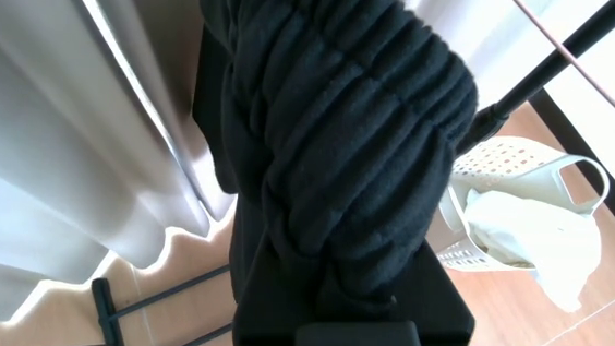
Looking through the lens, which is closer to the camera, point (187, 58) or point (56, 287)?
point (187, 58)

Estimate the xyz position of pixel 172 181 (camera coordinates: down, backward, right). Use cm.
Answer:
(1.9, -77.5, -29.5)

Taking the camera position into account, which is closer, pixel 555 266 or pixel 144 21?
pixel 144 21

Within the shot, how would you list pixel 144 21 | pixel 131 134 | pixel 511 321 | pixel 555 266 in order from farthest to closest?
pixel 511 321, pixel 555 266, pixel 131 134, pixel 144 21

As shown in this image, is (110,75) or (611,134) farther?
(611,134)

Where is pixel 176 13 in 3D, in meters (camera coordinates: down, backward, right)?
(-0.203, -0.447, -0.168)

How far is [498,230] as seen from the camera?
1017 millimetres

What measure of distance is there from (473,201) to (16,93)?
50.37 inches

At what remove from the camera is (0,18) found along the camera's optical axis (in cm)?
36.0

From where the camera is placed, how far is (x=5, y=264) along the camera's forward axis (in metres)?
0.772

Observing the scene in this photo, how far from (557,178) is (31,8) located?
125.8 cm

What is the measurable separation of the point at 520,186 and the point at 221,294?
3.341ft

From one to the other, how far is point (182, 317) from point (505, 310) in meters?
1.043

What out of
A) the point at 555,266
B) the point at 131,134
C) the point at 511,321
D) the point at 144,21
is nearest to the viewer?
the point at 144,21

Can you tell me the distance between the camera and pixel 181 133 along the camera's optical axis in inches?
25.54

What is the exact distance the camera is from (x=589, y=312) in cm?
120.9

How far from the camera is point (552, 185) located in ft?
3.492

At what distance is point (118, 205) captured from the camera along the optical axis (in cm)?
79.3

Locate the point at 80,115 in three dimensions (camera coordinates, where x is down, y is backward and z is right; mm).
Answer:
(-86, -519, -338)

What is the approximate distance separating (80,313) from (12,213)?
0.559 meters

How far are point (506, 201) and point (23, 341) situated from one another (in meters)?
1.507

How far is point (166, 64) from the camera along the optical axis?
1.660ft

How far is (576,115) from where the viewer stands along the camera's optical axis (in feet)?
4.553
